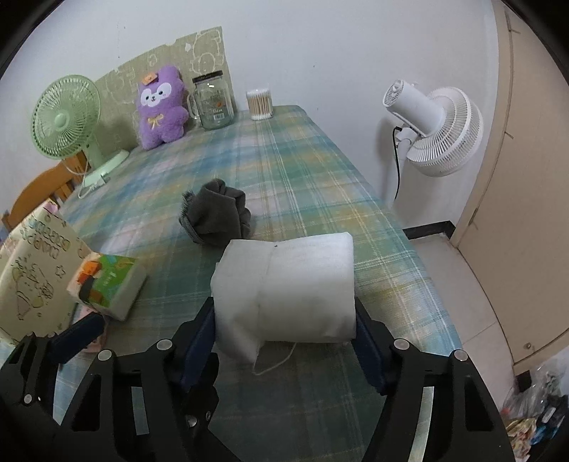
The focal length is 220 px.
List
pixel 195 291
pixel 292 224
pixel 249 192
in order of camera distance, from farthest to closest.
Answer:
pixel 249 192
pixel 292 224
pixel 195 291

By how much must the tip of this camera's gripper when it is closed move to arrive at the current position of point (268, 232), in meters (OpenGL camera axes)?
(-0.013, 0.047, -0.058)

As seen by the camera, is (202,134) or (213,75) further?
(202,134)

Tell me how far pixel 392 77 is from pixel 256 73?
41.3 centimetres

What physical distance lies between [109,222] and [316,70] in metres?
0.601

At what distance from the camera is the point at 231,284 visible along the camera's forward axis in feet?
0.362

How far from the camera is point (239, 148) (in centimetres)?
32.8

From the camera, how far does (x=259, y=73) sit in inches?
17.69

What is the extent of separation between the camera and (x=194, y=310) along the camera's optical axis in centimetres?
14.4

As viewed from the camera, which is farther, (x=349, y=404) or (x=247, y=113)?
(x=247, y=113)

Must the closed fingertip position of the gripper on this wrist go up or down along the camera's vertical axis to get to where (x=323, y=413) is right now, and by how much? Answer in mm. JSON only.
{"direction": "down", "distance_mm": 55}

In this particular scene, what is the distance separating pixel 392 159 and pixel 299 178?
637 millimetres

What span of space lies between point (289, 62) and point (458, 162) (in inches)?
19.72

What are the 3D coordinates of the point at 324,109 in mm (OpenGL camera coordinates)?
(122, 396, -546)

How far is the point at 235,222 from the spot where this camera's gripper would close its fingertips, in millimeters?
70

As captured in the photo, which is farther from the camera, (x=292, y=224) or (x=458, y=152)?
(x=458, y=152)

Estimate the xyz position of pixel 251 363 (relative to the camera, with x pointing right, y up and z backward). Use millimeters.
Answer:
(-16, -62, -103)

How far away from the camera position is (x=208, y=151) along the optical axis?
0.344 m

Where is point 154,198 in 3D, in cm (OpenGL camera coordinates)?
(-17.8, 6.5, -26.3)

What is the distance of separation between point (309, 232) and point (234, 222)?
6.3 cm

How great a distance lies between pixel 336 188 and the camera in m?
0.220

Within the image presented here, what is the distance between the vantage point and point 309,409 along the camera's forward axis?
94mm

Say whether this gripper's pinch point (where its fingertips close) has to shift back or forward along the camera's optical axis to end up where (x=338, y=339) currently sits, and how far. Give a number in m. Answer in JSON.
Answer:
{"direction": "back", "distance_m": 0.035}

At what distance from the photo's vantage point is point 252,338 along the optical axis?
0.100 metres

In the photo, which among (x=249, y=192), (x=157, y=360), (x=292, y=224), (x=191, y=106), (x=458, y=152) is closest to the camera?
(x=157, y=360)

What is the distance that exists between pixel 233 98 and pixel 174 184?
1.241 feet

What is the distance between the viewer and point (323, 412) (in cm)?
9.2
